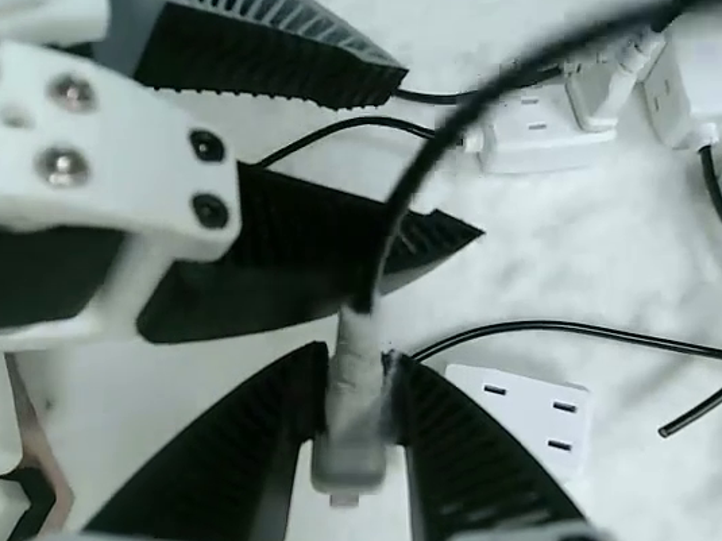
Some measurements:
Check the photo: how much farther is pixel column 425, row 27 than pixel column 147, row 305 (mm)? -> Relative to pixel column 147, row 305, pixel column 425, row 27 is further back by 194 mm.
which one closer to camera, pixel column 6, row 328 or pixel column 474, row 182? -> The nearer to the camera, of pixel column 6, row 328 and pixel column 474, row 182, is pixel column 6, row 328.
Between pixel column 632, row 493 and pixel column 224, row 38, which is at greater depth? -> Comparing pixel column 224, row 38 and pixel column 632, row 493, the more distant object is pixel column 632, row 493.
Looking at this photo, what's the depth of pixel column 163, row 178 (mm)? -> The distance between the lens and pixel column 163, row 178 is 78 mm.
How much is the distance from pixel column 6, row 328 to pixel column 147, row 305 (mm)? -> Measured in 3D, the distance from pixel column 6, row 328 to pixel column 147, row 305 is 18 mm.
